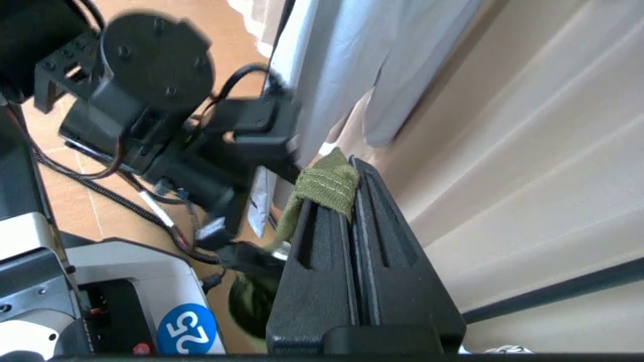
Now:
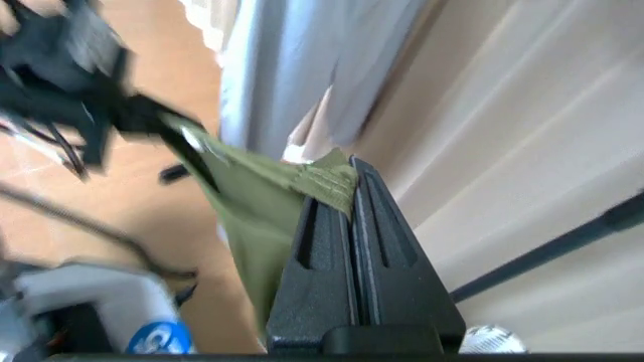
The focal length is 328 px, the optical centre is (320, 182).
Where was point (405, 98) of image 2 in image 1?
[450, 103]
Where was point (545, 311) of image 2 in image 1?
[579, 336]
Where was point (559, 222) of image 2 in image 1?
[607, 248]
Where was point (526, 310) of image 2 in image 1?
[557, 332]
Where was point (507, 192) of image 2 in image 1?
[551, 210]
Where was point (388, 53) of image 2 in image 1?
[438, 56]
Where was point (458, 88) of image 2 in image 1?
[510, 98]
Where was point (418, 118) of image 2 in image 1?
[462, 124]
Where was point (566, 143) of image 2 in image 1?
[625, 166]
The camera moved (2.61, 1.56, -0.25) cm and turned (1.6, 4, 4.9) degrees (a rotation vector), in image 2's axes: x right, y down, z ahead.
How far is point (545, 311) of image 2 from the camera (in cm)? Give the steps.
Same point in image 1: (579, 336)
Lens distortion: small
With the camera's turn undone = (579, 336) rotated by (-1.6, -4, -4.9) degrees = (558, 318)
Disparity in x = 558 - 545 = 13 px
Pixels from centre = 558 - 320 = 238 px
Depth = (focal length · move right - pixels from centre · move ahead) / disparity = (328 · 2.61 - 238 · (-0.25)) / 13 = (856.08 - (-59.5)) / 13 = 915.58 / 13 = 70.4 cm
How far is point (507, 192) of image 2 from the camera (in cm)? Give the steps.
Same point in image 1: (551, 210)
Lens distortion: small
With the camera's turn undone = (551, 210) rotated by (-1.6, -4, -4.9) degrees = (521, 200)
Disparity in x = 521 - 507 = 14 px
Pixels from centre = 521 - 320 = 201 px
Depth = (focal length · move right - pixels from centre · move ahead) / disparity = (328 · 2.61 - 201 · (-0.25)) / 14 = (856.08 - (-50.25)) / 14 = 906.33 / 14 = 64.7 cm
